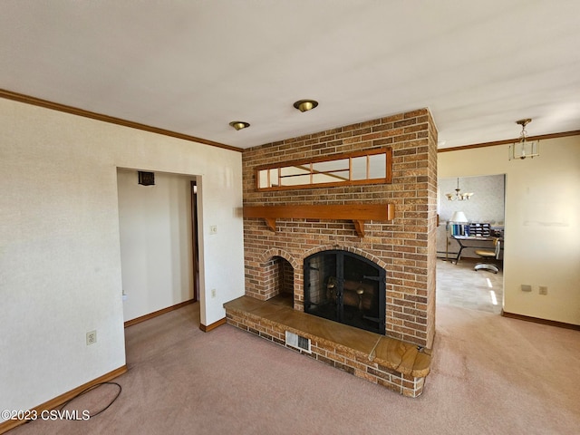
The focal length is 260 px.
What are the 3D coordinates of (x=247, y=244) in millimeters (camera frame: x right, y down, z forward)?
(-594, 377, 3615)

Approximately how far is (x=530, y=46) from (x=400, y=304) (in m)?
2.04

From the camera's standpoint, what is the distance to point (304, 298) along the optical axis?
304 cm

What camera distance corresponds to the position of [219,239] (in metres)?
3.31

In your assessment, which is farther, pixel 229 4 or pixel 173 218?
pixel 173 218

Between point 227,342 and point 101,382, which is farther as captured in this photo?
point 227,342

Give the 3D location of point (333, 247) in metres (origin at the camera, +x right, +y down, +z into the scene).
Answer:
(0.48, 0.33, 2.81)

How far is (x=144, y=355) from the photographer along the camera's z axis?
2.67m

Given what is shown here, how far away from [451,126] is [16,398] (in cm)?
442

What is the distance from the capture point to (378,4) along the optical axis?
1.05 metres

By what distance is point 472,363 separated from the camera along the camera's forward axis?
2445 millimetres

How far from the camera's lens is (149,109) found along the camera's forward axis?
2.13 metres

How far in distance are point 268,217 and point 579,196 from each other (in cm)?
366

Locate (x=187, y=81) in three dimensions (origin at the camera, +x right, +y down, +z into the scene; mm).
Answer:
(-671, -890, 1674)

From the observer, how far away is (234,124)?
2.51 meters

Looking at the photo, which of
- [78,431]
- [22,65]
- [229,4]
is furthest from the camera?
[78,431]

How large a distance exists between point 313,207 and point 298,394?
5.47 feet

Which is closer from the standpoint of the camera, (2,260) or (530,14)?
(530,14)

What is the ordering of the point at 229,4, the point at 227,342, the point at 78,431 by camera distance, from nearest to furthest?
the point at 229,4, the point at 78,431, the point at 227,342

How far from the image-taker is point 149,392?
2146 millimetres

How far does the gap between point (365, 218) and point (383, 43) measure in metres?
1.40

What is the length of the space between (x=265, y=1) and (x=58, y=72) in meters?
1.39

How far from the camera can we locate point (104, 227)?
2.29 metres
